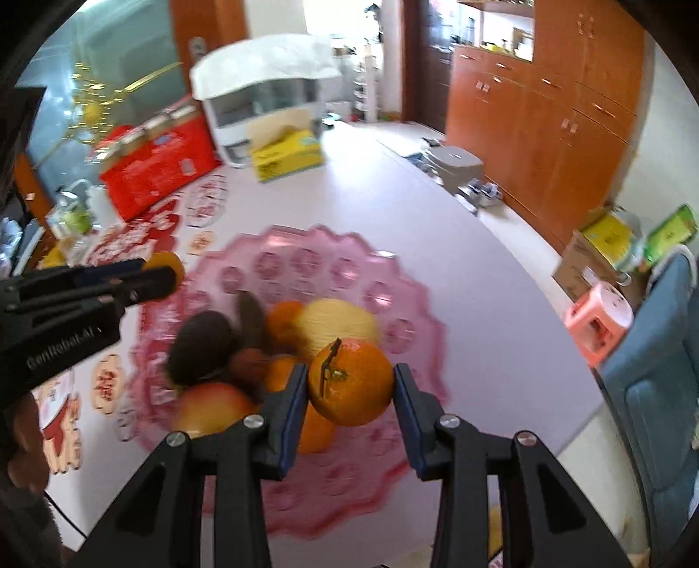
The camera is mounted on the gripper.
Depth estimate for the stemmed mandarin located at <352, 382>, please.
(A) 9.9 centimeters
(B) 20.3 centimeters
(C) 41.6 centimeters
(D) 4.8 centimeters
(A)
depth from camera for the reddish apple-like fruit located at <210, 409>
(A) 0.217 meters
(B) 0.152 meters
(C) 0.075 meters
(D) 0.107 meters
(B)
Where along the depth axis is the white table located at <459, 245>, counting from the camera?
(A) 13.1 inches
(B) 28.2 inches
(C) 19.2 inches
(A)
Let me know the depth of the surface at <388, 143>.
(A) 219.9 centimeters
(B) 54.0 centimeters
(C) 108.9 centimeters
(A)
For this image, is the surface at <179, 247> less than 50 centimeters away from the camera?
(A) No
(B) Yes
(B)
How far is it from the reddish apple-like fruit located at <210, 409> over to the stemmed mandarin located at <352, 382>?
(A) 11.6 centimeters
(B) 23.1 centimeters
(A)
